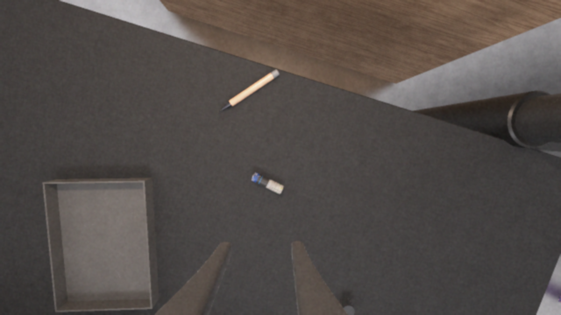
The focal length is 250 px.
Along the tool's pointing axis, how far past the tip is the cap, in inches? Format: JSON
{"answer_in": 9.7}
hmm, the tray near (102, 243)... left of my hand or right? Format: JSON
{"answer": "left"}
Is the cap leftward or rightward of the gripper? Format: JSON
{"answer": "right"}
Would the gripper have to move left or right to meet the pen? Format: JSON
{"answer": "left"}
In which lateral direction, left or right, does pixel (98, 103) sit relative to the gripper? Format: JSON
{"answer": "left"}
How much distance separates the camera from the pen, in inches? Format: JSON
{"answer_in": 15.1}
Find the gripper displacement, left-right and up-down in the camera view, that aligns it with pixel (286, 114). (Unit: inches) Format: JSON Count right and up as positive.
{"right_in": 0.8, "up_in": 3.5}
